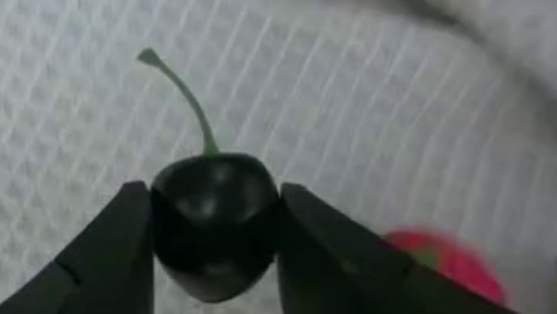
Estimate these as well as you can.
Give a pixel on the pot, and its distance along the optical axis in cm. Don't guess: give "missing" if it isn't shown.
missing

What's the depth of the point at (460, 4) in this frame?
about 17.0 centimeters

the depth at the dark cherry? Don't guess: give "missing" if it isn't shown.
about 10.1 centimeters

